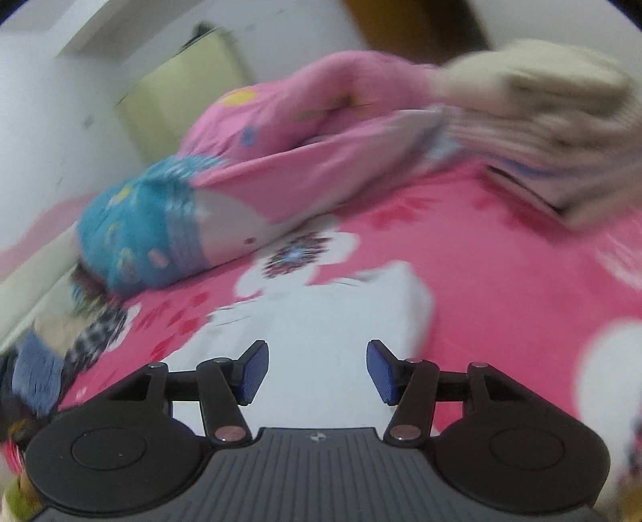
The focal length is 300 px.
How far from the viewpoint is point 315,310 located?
0.32 meters

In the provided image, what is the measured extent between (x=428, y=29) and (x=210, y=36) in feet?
5.40

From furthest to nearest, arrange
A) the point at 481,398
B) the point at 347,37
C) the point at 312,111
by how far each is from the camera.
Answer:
the point at 347,37, the point at 312,111, the point at 481,398

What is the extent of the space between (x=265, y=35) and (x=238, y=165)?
2.24 meters

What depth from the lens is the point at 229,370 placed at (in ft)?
0.30

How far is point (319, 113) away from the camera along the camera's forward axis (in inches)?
22.67

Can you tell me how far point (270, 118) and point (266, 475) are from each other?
66.0 centimetres

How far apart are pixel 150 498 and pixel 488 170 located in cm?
56.1

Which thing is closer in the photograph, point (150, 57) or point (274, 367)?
point (274, 367)

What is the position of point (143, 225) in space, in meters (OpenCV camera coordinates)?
(-0.417, -0.124, 0.626)

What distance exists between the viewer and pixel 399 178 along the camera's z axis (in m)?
0.55

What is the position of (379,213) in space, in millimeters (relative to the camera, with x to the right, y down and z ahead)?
(109, -113, 520)

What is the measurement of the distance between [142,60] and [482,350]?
3100mm

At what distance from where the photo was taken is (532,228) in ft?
0.97

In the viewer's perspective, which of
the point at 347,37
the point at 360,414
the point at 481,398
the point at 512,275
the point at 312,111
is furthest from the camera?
the point at 347,37

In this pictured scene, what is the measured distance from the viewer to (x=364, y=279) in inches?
13.13

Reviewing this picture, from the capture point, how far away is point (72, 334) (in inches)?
27.85

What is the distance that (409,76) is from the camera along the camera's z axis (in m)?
0.51

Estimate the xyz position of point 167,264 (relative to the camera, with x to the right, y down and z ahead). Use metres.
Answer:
(-0.359, -0.032, 0.657)

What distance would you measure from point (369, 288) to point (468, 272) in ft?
0.36

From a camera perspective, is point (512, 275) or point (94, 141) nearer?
point (512, 275)

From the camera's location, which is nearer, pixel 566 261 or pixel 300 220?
pixel 566 261

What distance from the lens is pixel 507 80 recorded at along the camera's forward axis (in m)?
0.18
